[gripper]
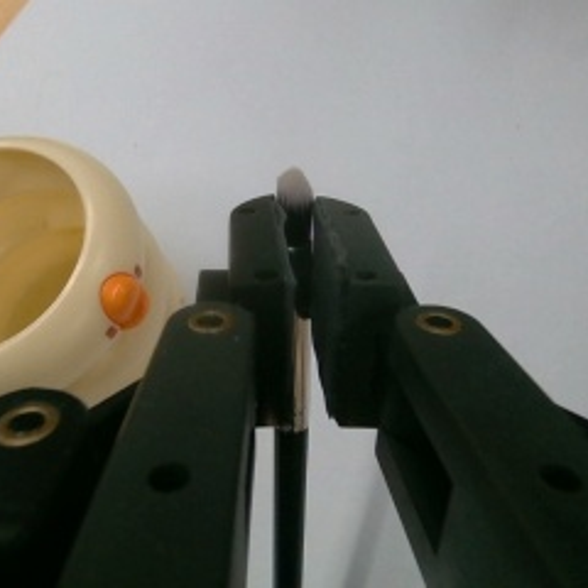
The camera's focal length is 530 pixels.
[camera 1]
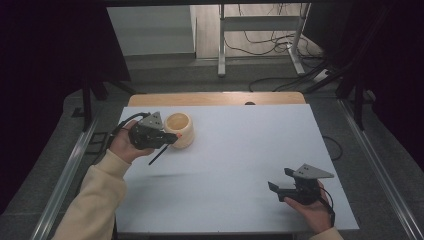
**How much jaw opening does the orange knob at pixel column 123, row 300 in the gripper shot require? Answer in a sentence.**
The estimated width of the orange knob at pixel column 123, row 300 in the gripper shot is 15 millimeters.

